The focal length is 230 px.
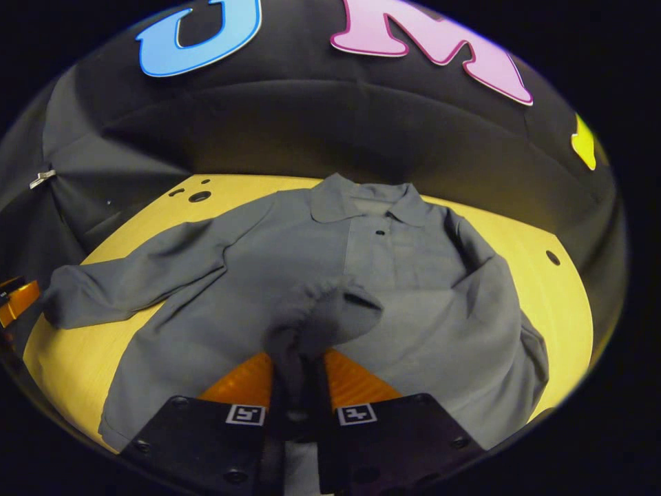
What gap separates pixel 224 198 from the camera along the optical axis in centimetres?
42.0

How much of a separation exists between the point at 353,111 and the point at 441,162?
203mm

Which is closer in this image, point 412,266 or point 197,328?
point 197,328

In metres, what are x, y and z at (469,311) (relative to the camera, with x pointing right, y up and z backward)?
(0.168, -0.081, -0.215)

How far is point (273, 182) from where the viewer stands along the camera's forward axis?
0.482 m

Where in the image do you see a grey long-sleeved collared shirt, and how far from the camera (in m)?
[403,275], 0.276 m

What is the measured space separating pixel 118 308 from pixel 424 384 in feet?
1.186

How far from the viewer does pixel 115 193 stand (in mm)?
390

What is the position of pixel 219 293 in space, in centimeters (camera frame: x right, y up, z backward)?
(-12.9, -6.1, -23.1)

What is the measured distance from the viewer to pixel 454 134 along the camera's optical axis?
311mm

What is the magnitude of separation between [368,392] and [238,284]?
212mm

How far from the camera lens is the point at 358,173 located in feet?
1.489

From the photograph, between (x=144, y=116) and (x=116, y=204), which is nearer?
(x=144, y=116)

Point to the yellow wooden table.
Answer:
[72,358]

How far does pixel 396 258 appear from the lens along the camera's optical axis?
0.303 m

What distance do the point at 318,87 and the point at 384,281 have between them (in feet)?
1.204

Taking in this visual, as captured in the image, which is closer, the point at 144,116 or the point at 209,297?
the point at 209,297

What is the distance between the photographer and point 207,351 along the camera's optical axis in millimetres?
167

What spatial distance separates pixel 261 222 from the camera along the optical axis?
1.099 feet
